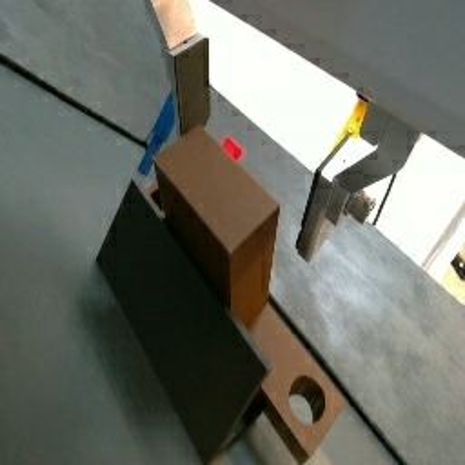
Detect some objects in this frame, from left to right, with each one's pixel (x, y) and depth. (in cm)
blue plastic object: [164, 124]; 38.4 cm
black rectangular panel: [207, 366]; 13.9 cm
brown block with hole: [222, 217]; 12.3 cm
red block: [233, 149]; 31.4 cm
brown block with hole: [293, 371]; 16.1 cm

